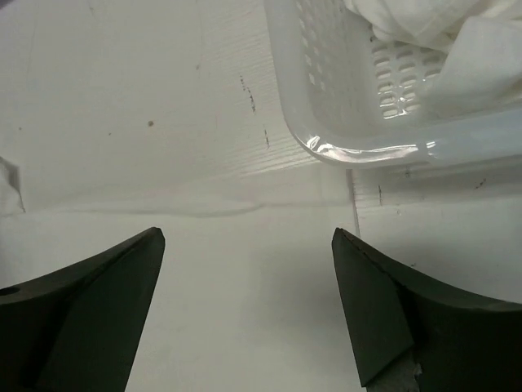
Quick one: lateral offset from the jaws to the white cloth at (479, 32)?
Roughly 11.5 cm right.
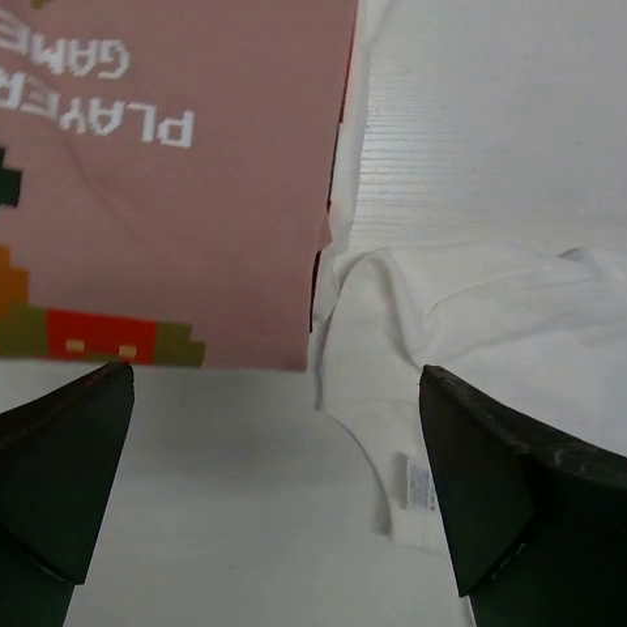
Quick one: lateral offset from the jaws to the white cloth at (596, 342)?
Roughly 19.3 cm right.
